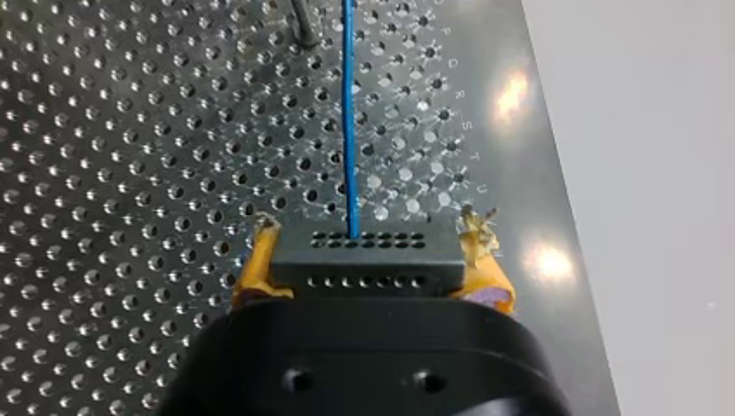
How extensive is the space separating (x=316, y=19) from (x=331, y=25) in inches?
0.40

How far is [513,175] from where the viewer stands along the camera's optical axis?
1.039ft

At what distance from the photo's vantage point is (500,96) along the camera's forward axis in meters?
0.320

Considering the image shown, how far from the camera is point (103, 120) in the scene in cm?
32.3

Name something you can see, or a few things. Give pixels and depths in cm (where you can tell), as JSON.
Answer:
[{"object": "blue cable", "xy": [347, 113]}, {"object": "black connector", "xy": [370, 264]}, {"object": "thin post", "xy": [304, 23], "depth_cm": 30.6}]

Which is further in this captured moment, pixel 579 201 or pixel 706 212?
pixel 706 212

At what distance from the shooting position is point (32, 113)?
0.324 metres

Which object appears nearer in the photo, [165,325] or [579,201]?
[165,325]

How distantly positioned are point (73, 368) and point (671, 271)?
0.381 m

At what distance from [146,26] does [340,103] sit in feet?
0.428

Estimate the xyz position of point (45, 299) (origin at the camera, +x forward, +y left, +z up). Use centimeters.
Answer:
(31.8, 19.5, -5.2)

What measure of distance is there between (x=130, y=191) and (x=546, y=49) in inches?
11.30

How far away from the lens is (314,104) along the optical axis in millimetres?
321

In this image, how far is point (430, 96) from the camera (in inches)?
12.63

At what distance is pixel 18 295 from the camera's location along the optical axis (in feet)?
1.044

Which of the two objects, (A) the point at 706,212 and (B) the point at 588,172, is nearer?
(B) the point at 588,172

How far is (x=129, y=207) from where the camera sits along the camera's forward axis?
32.0 centimetres

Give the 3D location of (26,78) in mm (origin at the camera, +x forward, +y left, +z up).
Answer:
(325, 212, 85)
